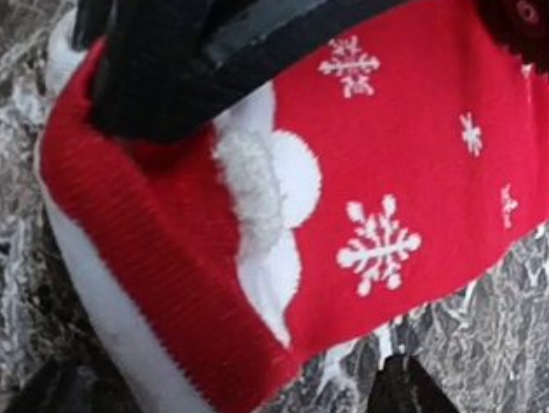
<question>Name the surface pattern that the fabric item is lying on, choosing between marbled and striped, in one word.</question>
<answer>Marbled</answer>
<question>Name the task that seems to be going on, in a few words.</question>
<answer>Picking up a piece of fabric</answer>
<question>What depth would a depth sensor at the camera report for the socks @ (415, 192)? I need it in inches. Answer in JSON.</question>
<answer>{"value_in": 5.8}</answer>
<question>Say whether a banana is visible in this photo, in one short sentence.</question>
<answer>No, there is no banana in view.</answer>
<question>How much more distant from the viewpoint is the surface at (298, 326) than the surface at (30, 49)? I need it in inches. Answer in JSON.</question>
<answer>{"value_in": 1.2}</answer>
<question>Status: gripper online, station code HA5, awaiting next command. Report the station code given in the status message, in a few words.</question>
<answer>Station code HA5</answer>
